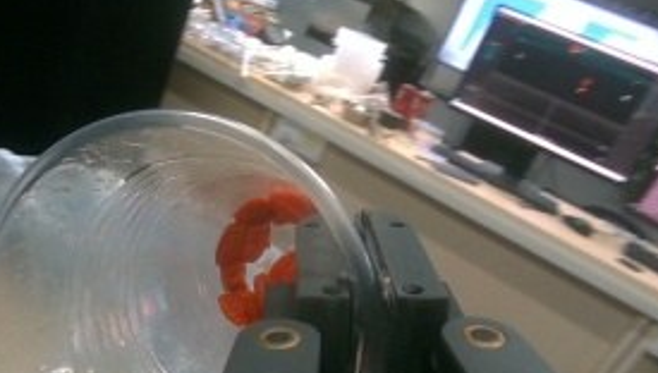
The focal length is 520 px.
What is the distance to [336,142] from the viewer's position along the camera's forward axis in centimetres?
148.1

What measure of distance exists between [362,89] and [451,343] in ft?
5.578

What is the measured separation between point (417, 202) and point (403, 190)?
0.051m

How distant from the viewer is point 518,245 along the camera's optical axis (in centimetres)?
135.4

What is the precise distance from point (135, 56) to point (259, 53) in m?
0.515

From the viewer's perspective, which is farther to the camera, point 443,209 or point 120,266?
point 443,209

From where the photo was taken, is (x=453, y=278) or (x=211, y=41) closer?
(x=453, y=278)

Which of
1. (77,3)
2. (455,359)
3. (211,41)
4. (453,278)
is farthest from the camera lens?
(211,41)

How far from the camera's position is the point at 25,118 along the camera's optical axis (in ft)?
3.508

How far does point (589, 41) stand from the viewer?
1.532 m

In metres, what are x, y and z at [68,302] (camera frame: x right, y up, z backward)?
(-0.078, -0.035, -0.149)

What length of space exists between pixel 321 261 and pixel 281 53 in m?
1.647

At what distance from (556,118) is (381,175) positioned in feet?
1.867

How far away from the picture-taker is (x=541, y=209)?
1.497 m

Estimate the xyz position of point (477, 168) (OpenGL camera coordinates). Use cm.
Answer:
(44.4, 5.1, -159.9)

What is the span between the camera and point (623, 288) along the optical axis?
125.7cm

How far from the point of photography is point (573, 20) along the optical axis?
11.531ft

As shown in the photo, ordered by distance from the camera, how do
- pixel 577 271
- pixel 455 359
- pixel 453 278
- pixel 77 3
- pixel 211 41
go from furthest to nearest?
pixel 211 41, pixel 453 278, pixel 577 271, pixel 77 3, pixel 455 359

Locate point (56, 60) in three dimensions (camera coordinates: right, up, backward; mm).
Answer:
(-574, 264, -1075)

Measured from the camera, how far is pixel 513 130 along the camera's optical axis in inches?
65.06

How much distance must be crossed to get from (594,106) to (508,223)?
1.622 ft

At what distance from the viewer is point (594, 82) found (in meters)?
1.540

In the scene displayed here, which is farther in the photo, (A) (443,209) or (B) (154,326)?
(A) (443,209)
